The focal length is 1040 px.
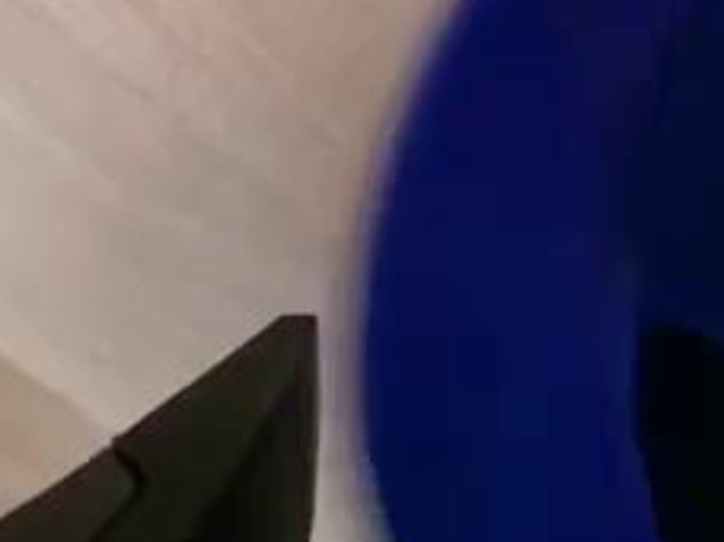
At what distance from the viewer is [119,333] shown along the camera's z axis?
147mm

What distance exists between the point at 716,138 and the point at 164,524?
7.7 centimetres

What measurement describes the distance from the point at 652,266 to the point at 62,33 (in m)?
0.078

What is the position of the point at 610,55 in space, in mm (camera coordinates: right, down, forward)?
(28, -24, 114)

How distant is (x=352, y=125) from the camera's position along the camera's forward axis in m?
0.126

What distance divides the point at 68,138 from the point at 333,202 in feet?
0.120

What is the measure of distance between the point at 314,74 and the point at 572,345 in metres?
0.045

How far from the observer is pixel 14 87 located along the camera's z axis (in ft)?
0.443

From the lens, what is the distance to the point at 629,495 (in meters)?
0.129

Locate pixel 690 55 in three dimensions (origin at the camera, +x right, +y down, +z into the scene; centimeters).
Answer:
(3.6, -2.4, 11.2)

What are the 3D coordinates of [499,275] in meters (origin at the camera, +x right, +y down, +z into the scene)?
(0.016, 0.000, 0.123)

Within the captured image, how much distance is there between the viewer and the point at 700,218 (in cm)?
11.7

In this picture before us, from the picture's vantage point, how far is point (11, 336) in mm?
152

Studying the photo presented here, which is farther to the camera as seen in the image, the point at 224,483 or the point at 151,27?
the point at 151,27

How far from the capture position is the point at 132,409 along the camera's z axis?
15.2cm

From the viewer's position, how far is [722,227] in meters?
0.117

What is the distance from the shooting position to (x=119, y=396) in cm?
15.1

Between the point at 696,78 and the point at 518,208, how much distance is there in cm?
2.5

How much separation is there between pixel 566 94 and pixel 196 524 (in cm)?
7.1

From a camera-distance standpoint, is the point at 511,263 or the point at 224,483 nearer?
the point at 224,483
